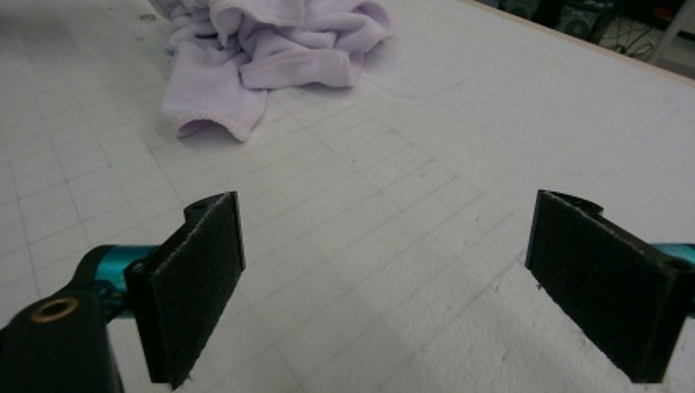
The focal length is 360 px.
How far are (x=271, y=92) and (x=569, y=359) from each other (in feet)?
0.826

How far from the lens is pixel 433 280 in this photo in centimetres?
17.1

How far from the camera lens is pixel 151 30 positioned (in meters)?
0.357

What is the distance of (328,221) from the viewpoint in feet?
0.633

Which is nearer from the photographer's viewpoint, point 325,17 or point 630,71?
point 325,17

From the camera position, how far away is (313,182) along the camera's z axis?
0.213 m

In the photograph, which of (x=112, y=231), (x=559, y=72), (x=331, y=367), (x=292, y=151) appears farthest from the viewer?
(x=559, y=72)

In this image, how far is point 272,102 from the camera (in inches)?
10.65

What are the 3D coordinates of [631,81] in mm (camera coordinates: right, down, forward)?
(257, -104, 319)

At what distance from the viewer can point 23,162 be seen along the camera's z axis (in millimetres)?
216

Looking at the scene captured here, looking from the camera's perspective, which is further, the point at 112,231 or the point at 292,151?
the point at 292,151

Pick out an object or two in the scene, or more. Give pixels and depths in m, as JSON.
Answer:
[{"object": "cloth", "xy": [263, 49], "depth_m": 0.273}]

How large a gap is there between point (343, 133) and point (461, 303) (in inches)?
5.40

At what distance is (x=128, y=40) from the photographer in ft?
1.113

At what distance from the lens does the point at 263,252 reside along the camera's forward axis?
17.7 cm

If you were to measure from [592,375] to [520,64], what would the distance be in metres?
0.280

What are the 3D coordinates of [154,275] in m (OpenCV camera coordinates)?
(-0.034, 0.014, 0.062)

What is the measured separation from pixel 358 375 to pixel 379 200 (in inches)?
3.78
